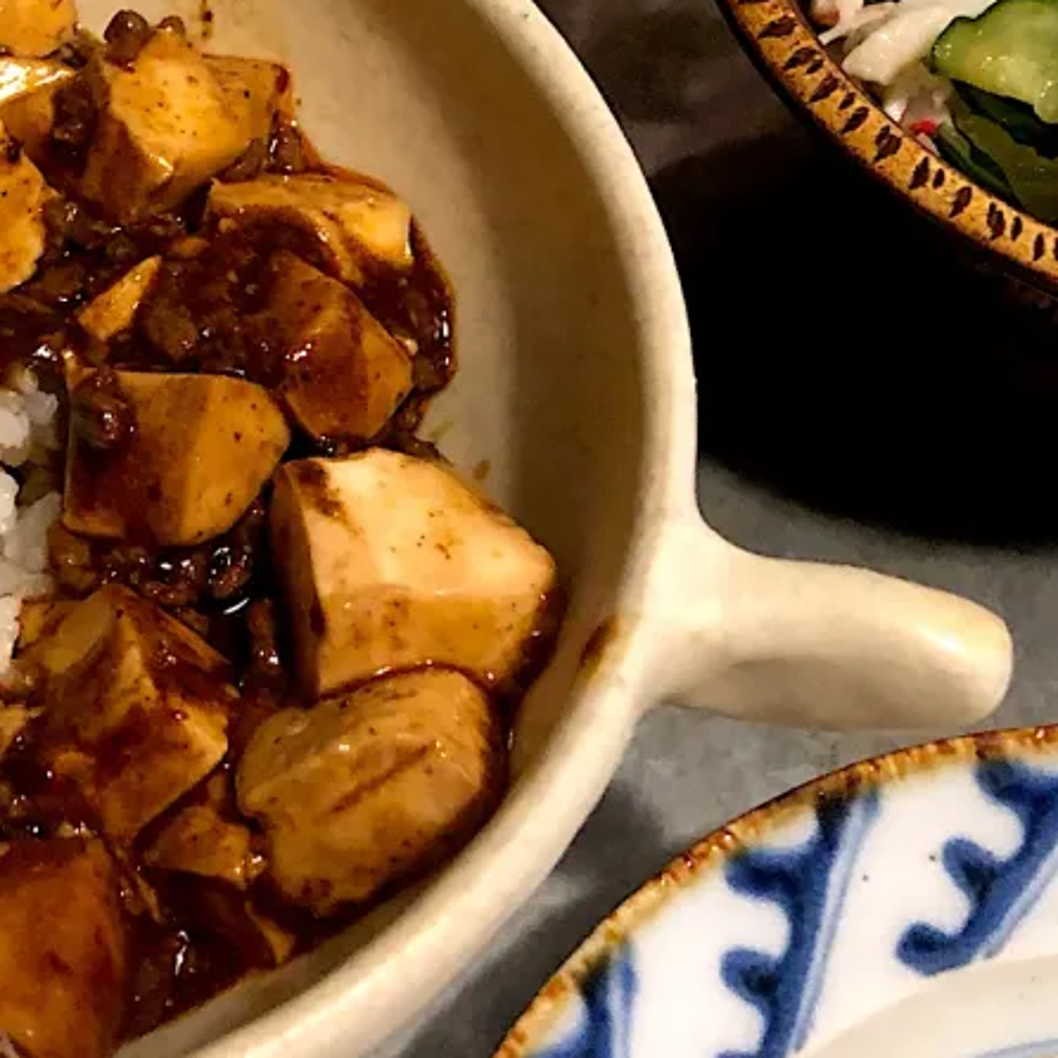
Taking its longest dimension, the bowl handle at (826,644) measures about 3.2 cm.
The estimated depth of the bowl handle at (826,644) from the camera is 28.4 cm.
